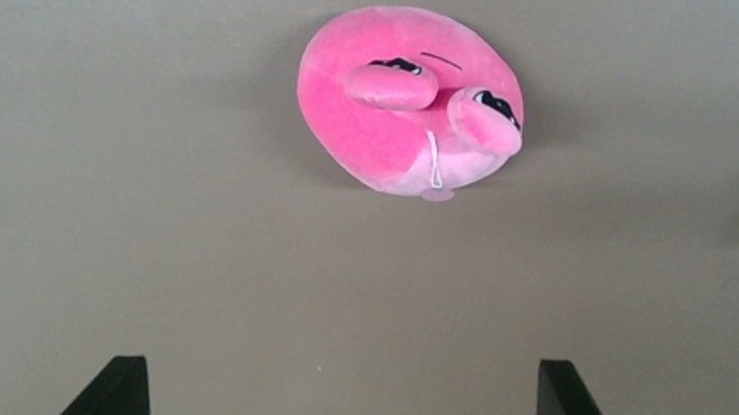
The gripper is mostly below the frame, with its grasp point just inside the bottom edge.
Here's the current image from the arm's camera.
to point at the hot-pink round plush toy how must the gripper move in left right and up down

0.025m right, then 0.074m up

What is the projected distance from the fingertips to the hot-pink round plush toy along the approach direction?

Roughly 0.270m

